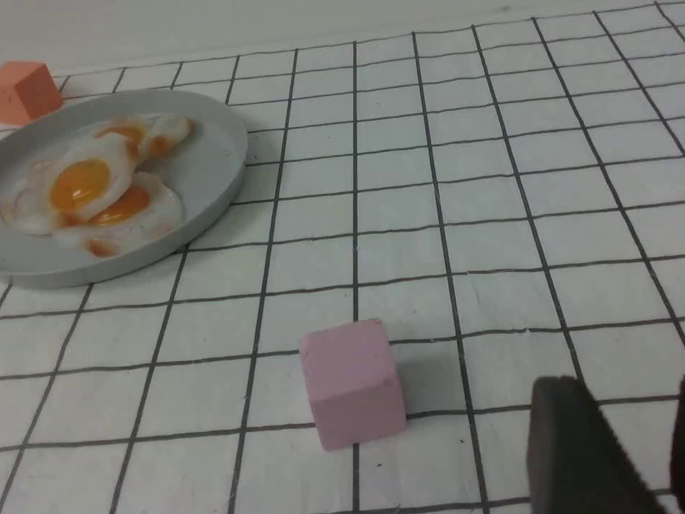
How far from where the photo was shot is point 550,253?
0.33 m

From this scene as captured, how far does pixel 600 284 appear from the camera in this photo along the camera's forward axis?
1.003 feet

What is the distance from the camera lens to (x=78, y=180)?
1.313 ft

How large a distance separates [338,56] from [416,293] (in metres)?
0.27

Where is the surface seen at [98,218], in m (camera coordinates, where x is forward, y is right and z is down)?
(0.388, -0.142, -0.023)

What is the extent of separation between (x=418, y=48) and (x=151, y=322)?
0.31m

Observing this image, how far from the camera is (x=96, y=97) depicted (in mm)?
475

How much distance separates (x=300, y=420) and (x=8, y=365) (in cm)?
15.4

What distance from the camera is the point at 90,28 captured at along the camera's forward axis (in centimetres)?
54.9

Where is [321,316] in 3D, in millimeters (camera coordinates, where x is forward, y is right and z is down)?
(317, -10, 29)

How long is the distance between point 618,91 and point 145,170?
31.6 cm

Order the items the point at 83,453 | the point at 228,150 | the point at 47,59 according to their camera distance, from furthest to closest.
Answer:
the point at 47,59
the point at 228,150
the point at 83,453

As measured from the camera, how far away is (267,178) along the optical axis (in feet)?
1.35

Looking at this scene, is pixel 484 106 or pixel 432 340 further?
pixel 484 106

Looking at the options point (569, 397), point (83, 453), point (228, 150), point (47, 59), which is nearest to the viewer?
point (569, 397)

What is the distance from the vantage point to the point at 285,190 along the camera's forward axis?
0.40 metres

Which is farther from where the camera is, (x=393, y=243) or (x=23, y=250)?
(x=23, y=250)

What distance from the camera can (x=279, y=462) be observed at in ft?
0.86

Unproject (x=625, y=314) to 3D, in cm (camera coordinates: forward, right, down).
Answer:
(29.0, 12.9, 2.6)

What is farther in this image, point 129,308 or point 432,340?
point 129,308

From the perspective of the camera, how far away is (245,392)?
290 millimetres

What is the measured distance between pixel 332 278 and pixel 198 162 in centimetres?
14.9

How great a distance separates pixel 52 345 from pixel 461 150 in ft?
0.84
